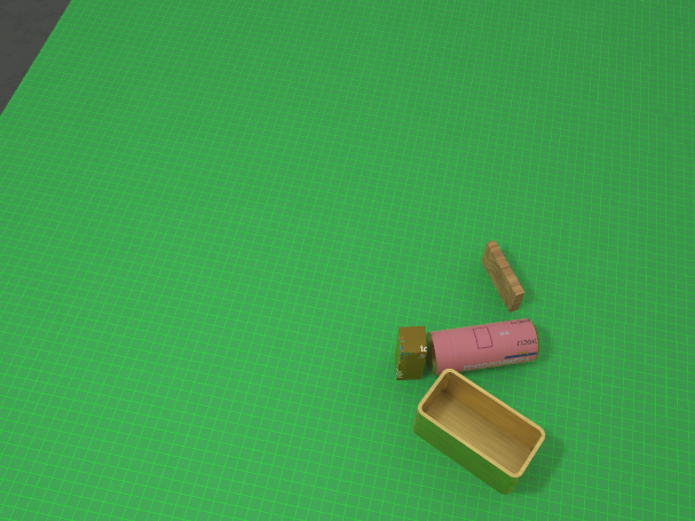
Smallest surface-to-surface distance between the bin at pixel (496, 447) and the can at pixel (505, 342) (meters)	0.012
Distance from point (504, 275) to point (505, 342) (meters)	0.099
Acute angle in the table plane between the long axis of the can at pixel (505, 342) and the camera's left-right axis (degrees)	9
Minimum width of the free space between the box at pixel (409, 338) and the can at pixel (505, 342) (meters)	0.006
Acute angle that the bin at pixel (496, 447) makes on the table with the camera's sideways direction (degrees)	37
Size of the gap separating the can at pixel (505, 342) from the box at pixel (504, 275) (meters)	0.027
